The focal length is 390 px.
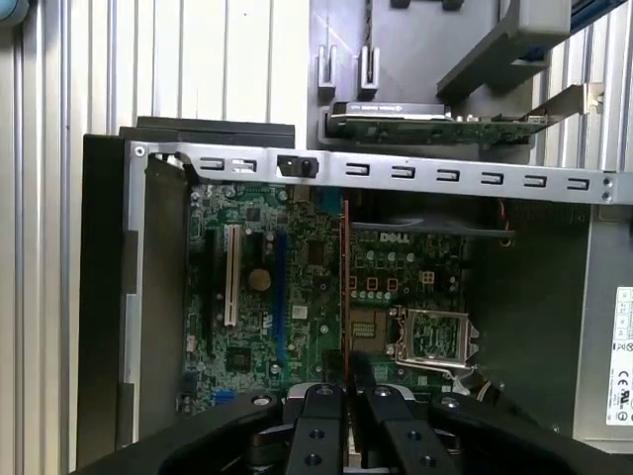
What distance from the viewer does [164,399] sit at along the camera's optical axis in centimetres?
29.5

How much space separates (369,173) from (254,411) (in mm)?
122

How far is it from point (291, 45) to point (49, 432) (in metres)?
0.42

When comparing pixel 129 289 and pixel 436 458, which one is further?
pixel 129 289

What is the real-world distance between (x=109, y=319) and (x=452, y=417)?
6.30 inches

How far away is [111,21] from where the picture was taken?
0.34 meters

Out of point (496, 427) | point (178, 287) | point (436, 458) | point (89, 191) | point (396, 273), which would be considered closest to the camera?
point (436, 458)

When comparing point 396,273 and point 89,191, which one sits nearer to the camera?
point 89,191

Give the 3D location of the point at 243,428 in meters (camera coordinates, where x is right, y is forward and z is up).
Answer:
(-0.018, 0.097, -0.046)

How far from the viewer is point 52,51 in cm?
34.0

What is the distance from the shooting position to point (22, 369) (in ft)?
1.15

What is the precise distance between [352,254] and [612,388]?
0.20m

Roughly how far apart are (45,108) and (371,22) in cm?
29.8

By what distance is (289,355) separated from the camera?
350 mm

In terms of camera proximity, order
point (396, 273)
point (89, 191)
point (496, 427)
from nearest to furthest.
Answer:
point (496, 427) → point (89, 191) → point (396, 273)

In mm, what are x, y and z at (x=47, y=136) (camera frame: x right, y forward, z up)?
(-239, 343, 94)

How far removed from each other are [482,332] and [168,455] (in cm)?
30.3

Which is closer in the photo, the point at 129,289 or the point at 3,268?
the point at 129,289

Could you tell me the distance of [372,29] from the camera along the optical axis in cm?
34.4

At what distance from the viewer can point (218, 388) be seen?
34.9 cm

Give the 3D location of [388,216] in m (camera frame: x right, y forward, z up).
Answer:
(0.038, 0.208, 0.014)

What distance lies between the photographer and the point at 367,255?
341 mm

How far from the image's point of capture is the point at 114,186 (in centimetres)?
18.4
